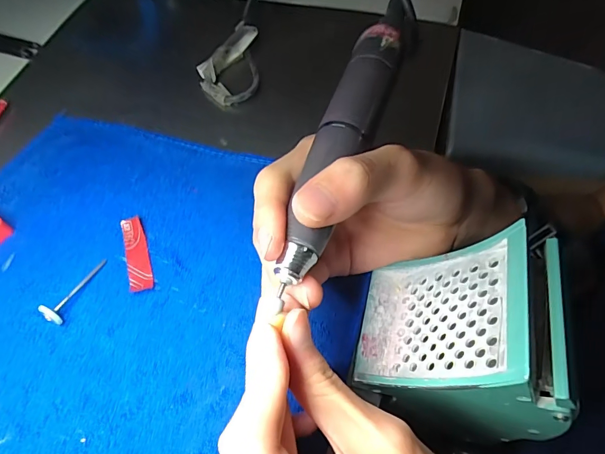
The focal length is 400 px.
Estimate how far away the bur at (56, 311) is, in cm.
23.8
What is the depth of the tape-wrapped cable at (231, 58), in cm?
32.5
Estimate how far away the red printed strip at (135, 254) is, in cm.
25.3
